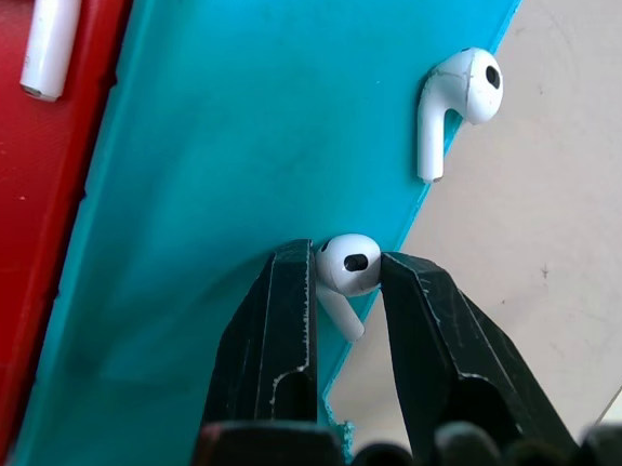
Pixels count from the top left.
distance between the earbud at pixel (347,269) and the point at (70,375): 6.2cm
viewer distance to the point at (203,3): 7.6cm
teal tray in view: Yes
